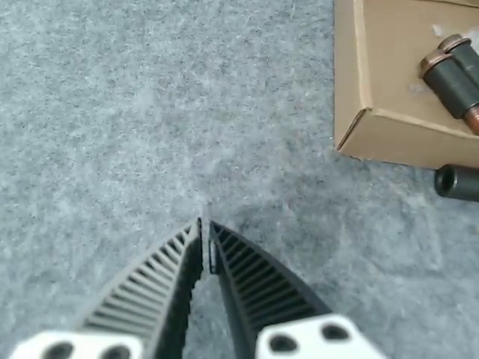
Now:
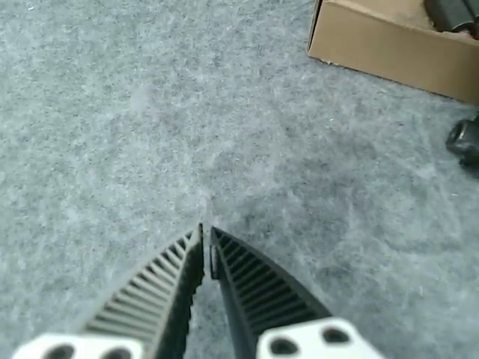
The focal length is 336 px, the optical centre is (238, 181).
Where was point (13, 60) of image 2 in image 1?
[16, 42]
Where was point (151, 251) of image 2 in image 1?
[143, 251]
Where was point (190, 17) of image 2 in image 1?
[200, 21]
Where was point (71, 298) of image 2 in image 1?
[57, 292]
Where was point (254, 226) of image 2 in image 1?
[248, 236]
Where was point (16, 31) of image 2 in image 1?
[22, 14]
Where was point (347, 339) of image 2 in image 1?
on the gripper
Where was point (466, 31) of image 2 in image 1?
moved
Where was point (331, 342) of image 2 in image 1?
on the gripper
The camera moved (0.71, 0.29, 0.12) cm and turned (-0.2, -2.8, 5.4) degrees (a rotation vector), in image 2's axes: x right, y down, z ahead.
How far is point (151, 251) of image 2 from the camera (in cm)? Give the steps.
Match in image 1: (143, 251)
Lens distortion: small
Without the rotation = (143, 251) rotated by (0.2, 2.8, -5.4) degrees = (167, 257)
Shift in x = 167 - 151 = 16 px
Pixels from centre = 167 - 238 = -71 px
Depth = (focal length * move right - pixels from centre * move ahead) / shift = (336 * 0.71 - (-71) * 0.12) / 16 = (238.56 - (-8.52)) / 16 = 247.08 / 16 = 15.4 cm
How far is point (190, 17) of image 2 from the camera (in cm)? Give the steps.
Match in image 1: (200, 21)
Lens distortion: small
Without the rotation = (200, 21) rotated by (0.2, 2.8, -5.4) degrees = (202, 24)
Shift in x = 202 - 190 = 12 px
Pixels from centre = 202 - 238 = -36 px
Depth = (focal length * move right - pixels from centre * move ahead) / shift = (336 * 0.71 - (-36) * 0.12) / 12 = (238.56 - (-4.32)) / 12 = 242.88 / 12 = 20.2 cm
